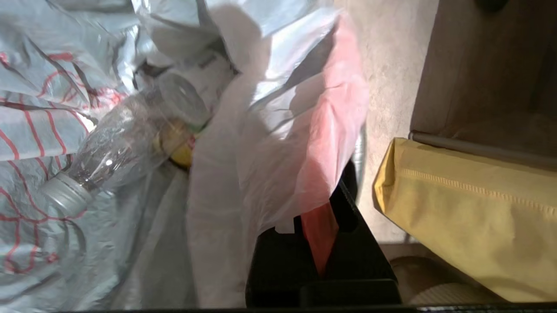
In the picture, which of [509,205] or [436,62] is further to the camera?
[436,62]

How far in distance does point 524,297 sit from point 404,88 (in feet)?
1.238

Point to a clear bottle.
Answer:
(126, 148)

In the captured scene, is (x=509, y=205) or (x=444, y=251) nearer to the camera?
(x=509, y=205)

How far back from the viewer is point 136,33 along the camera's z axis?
8.32 inches

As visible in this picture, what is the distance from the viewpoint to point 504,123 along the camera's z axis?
586 mm

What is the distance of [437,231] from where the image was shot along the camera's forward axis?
0.450 meters

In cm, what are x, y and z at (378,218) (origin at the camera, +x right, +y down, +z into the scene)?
(20.7, 12.8, 58.0)

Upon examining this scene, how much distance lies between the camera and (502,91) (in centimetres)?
61.5

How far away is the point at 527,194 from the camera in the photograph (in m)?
0.333

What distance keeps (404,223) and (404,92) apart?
0.820 feet

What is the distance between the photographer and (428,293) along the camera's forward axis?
0.506 metres

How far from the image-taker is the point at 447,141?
0.487m

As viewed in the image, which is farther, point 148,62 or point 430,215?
point 430,215

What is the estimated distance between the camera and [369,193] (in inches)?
22.19

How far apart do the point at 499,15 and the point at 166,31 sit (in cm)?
68.8

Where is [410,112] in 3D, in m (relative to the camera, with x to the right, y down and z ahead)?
(0.264, -0.089, 0.558)

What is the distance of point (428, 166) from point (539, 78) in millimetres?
411
